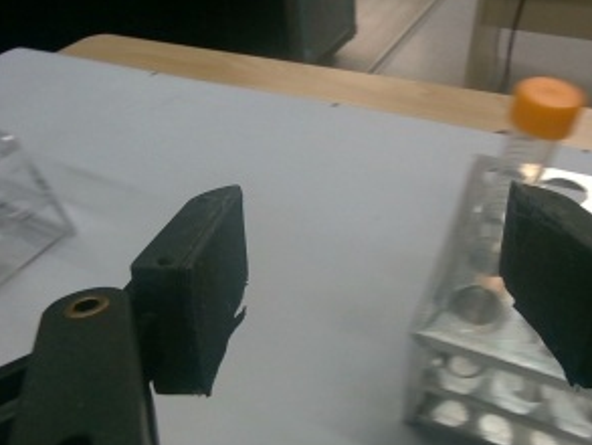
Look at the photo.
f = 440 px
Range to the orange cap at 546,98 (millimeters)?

It's 133 millimeters away.

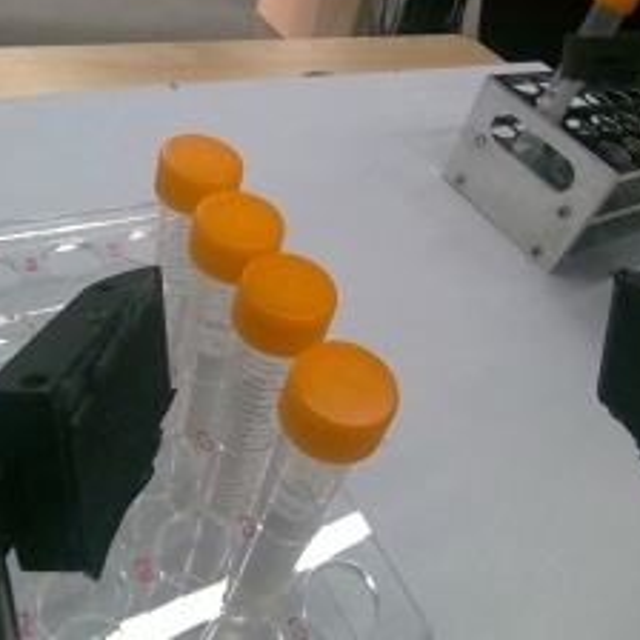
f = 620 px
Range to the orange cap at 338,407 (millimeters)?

It's 109 millimeters away.

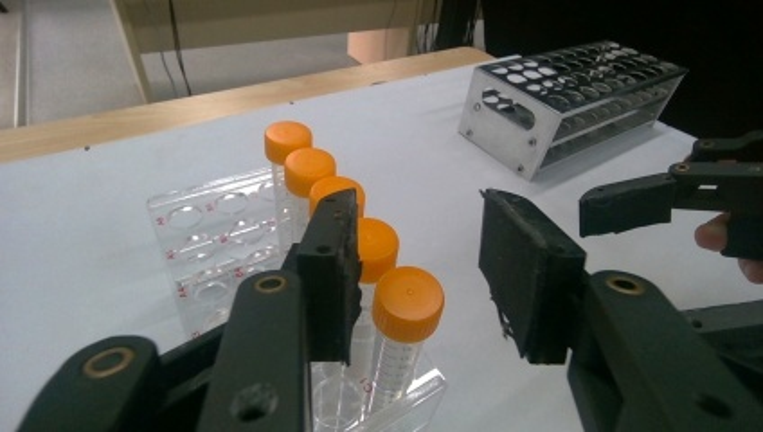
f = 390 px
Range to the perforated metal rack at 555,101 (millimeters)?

It's 337 millimeters away.

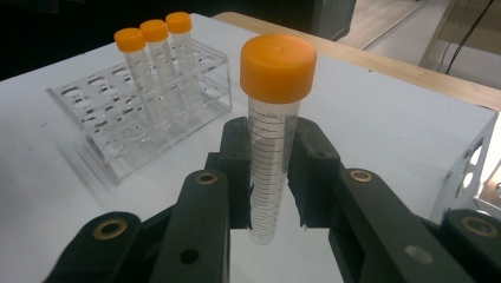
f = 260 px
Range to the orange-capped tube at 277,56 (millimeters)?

It's 61 millimeters away.

